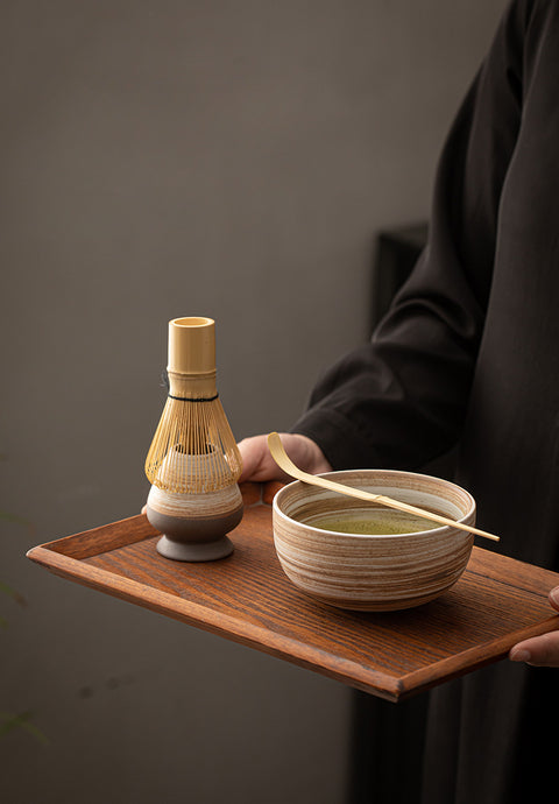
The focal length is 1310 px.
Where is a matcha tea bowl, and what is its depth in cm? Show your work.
Position in the image: (373, 540)
Opposite edges: (275, 540), (473, 540)
Size in pixels = 473 - 275 = 198 px
Actual size ≈ 11.4 cm
Depth = focal length · actual size / size in pixels = 1310 · 11.4 / 198 = 75.4 cm
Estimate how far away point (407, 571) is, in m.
0.736
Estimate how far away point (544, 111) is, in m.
0.975
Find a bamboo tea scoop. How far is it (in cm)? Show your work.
Position in the image: (359, 493)
Opposite edges: (268, 446), (499, 540)
Size in pixels = √((499 - 268)² + (540 - 446)²) = 249 px
Actual size ≈ 16.4 cm
Depth = focal length · actual size / size in pixels = 1310 · 16.4 / 249 = 86.3 cm
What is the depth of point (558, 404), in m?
0.973
